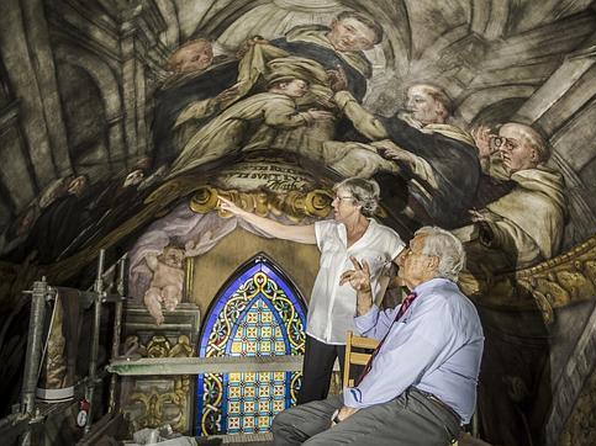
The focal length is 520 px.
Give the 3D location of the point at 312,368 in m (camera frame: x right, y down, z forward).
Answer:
(0.12, 1.14, 4.08)

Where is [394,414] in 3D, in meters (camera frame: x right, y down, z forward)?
(0.42, 0.83, 2.23)

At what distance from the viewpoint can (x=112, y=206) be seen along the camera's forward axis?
459 cm

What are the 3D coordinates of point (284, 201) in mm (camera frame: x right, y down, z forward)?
(-167, -275, 6707)

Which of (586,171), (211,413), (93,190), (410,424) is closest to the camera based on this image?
(410,424)

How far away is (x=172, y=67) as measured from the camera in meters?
3.17

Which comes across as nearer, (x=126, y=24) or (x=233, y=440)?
(x=126, y=24)

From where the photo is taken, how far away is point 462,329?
231 cm

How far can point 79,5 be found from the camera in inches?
95.4

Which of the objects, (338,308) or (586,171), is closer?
(586,171)

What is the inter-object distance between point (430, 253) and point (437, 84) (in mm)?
1412

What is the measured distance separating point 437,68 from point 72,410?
434 cm

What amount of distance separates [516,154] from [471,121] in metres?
0.39

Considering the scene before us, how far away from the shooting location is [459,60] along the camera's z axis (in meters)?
3.23

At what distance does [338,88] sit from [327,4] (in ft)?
2.98

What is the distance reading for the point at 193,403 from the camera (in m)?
6.22

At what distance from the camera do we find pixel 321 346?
160 inches

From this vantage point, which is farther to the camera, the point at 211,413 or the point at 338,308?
the point at 211,413

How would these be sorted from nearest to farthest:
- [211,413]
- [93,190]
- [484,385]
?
[93,190] → [484,385] → [211,413]

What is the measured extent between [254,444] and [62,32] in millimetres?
4441

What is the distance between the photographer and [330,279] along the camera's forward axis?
411 cm

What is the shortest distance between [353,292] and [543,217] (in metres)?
1.52

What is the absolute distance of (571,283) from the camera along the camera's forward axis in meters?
3.67
